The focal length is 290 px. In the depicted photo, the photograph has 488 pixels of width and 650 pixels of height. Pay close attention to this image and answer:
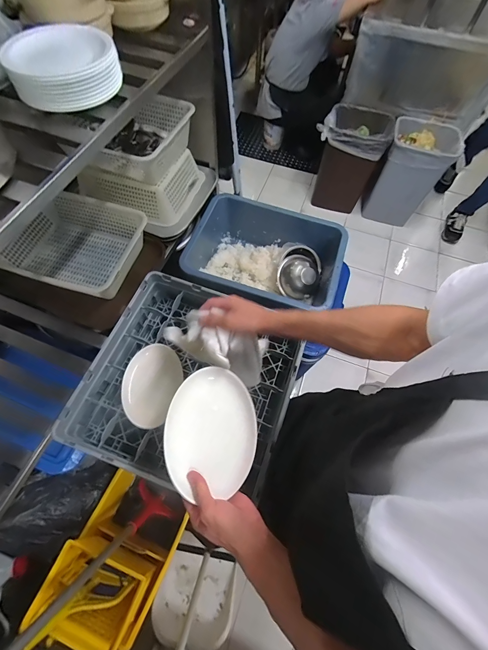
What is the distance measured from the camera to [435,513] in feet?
0.63

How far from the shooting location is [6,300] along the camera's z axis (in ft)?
2.83

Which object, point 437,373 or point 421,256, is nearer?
point 437,373

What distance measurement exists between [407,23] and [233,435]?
1991 millimetres

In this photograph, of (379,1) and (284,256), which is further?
(379,1)

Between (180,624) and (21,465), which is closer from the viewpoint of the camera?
(21,465)

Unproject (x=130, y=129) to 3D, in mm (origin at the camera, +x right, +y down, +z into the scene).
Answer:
(-385, -667, 980)

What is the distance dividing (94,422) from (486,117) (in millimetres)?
2423

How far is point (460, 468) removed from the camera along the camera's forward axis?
7.60 inches

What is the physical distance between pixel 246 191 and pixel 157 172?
1.28 metres

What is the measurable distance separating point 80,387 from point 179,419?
0.38 m

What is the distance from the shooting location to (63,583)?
29.87 inches

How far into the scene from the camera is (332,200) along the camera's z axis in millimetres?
1957

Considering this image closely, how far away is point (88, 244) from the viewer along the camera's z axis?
37.60 inches

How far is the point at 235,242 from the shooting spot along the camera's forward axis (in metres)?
1.24

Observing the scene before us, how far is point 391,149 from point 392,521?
180.5 centimetres

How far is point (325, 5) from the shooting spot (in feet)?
4.71

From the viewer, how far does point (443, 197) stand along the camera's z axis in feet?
6.65

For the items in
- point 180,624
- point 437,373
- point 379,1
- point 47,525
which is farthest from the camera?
point 379,1

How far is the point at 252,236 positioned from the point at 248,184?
3.485 ft

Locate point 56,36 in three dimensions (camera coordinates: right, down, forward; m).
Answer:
(-0.335, -0.517, 0.515)

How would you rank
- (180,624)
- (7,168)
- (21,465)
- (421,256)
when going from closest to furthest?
(7,168) < (21,465) < (180,624) < (421,256)

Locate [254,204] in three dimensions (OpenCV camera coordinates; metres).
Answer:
(0.040, -0.454, 1.084)
